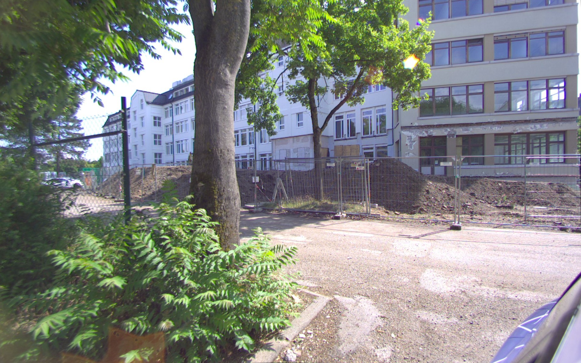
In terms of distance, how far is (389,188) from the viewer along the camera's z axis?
12.8 m

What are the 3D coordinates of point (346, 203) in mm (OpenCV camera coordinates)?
(2245, 914, 11341)

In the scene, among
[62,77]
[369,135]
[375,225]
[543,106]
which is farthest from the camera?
[369,135]

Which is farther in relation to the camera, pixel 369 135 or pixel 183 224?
pixel 369 135

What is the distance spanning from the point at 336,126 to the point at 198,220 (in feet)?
106

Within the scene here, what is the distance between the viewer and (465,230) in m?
7.98

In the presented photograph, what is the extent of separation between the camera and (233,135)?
51498 millimetres

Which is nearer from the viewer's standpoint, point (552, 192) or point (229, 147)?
point (552, 192)

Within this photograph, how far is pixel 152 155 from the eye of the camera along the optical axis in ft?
217

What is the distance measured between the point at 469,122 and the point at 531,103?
4686mm

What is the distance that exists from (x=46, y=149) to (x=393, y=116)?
184 feet

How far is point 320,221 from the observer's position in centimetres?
930

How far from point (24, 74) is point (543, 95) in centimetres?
3700

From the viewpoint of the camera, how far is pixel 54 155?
5437 centimetres

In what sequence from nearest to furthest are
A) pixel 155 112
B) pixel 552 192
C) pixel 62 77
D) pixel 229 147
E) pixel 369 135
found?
pixel 62 77, pixel 552 192, pixel 369 135, pixel 229 147, pixel 155 112

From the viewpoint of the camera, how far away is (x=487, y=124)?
25.1 metres

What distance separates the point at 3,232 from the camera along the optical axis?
3326mm

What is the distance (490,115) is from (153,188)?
2900cm

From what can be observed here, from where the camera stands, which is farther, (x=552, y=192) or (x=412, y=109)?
(x=412, y=109)

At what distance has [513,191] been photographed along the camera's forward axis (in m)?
14.8

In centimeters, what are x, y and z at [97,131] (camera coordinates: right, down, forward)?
(-200, -47, 317)

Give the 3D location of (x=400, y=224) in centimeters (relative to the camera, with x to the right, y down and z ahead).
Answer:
(342, 132, 898)

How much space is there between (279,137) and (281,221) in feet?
101
